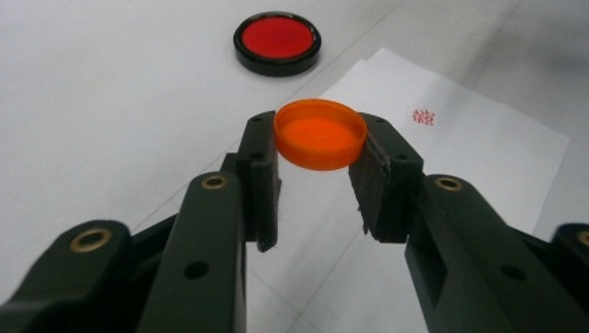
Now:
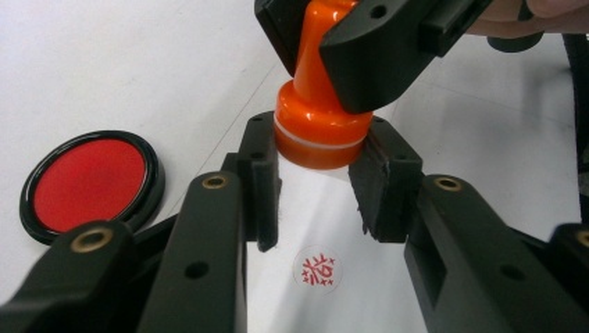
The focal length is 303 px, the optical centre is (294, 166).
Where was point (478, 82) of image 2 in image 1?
[558, 43]
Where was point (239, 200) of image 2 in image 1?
on the gripper
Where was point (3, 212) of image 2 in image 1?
[214, 47]
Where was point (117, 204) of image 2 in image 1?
[296, 50]
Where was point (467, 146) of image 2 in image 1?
[541, 78]
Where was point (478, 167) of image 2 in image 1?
[547, 90]
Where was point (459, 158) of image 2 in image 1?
[533, 83]
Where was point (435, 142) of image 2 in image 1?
[516, 71]
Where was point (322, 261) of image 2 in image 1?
[426, 114]
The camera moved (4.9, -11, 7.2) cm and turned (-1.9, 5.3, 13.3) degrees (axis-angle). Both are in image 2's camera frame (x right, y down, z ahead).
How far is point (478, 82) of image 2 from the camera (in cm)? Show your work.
Same point in image 1: (558, 43)
Lens distortion: small
Corrected for the turn = (558, 43) rotated by (1.9, -5.3, -13.3) degrees = (483, -12)
Disparity in y = -12 - 82 = -94 px
Pixels from centre = -12 - 166 = -178 px
Depth = (focal length × move down - pixels from centre × move ahead) / disparity = (303 × (-11) - (-178) × 7.2) / (-94) = (-3333 - (-1281.6)) / (-94) = -2051.4 / (-94) = 21.8 cm
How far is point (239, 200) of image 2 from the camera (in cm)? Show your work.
Same point in image 1: it moves with the camera, so can't triangulate
Depth ≈ 6.9 cm
